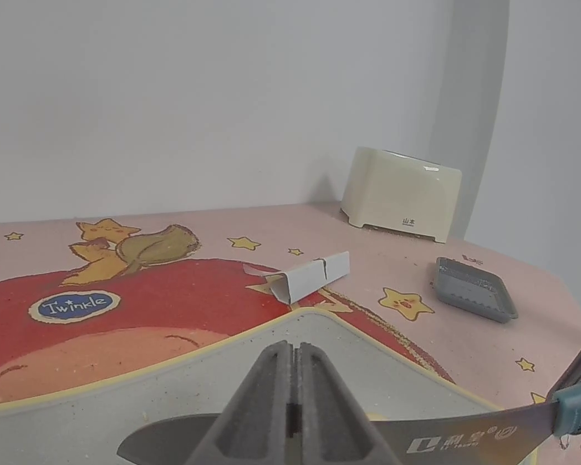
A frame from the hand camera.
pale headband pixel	No pale headband visible
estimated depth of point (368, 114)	79 cm
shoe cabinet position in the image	Not in the image
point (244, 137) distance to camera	48 cm
